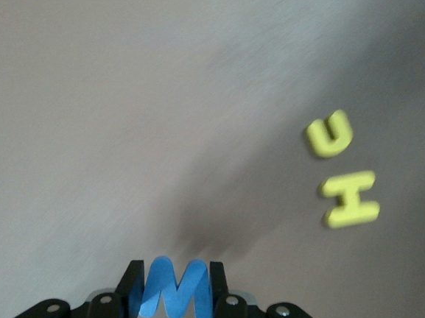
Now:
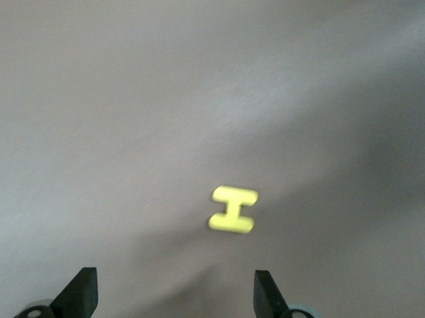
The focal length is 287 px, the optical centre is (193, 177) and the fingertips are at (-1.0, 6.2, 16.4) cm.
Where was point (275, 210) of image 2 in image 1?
[398, 183]
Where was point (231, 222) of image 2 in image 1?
[353, 214]
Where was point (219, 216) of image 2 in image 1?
[337, 212]
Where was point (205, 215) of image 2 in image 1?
[320, 215]
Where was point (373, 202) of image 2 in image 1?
out of view
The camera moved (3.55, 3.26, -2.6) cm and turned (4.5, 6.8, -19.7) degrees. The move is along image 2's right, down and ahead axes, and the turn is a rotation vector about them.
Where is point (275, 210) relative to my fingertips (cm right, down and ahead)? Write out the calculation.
Match in image 1: (398, 183)
Lens distortion: small
Corrected for the turn = (398, 183) rotated by (-4.5, -6.8, 19.7) degrees = (337, 263)
Disparity in x = 337 − 275 = 62 px
Pixels from centre = 337 − 193 = 144 px
Depth = (focal length × move right − pixels from centre × move ahead) ÷ disparity = (287 × 3.55 − 144 × (-2.6)) ÷ 62 = (1018.85 − (-374.4)) ÷ 62 = 1393.25 ÷ 62 = 22.5 cm
Right of the camera = (x − centre x) × depth ÷ focal length = (275 − 193) × 22.5 ÷ 287 = 6.4 cm
Down from the camera = (y − centre y) × depth ÷ focal length = (210 − 177) × 22.5 ÷ 287 = 2.6 cm
From the fingertips = (right, down, depth) − fingertips = (6.4, 2.6, 22.5) − (-1.0, 6.2, 16.4) = (7.4, -3.6, 6.1) cm
Between the fingers? no
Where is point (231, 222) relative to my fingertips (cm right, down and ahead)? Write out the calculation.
Match in image 1: (353, 214)
Lens distortion: small
Corrected for the turn = (353, 214) rotated by (-4.5, -6.8, 19.7) degrees = (290, 279)
Disparity in x = 290 − 231 = 59 px
Pixels from centre = 290 − 193 = 97 px
Depth = (focal length × move right − pixels from centre × move ahead) ÷ disparity = (287 × 3.55 − 97 × (-2.6)) ÷ 59 = (1018.85 − (-252.2)) ÷ 59 = 1271.05 ÷ 59 = 21.5 cm
Right of the camera = (x − centre x) × depth ÷ focal length = (231 − 193) × 21.5 ÷ 287 = 2.8 cm
Down from the camera = (y − centre y) × depth ÷ focal length = (222 − 177) × 21.5 ÷ 287 = 3.4 cm
From the fingertips = (right, down, depth) − fingertips = (2.8, 3.4, 21.5) − (-1.0, 6.2, 16.4) = (3.8, -2.8, 5.1) cm
Between the fingers? no
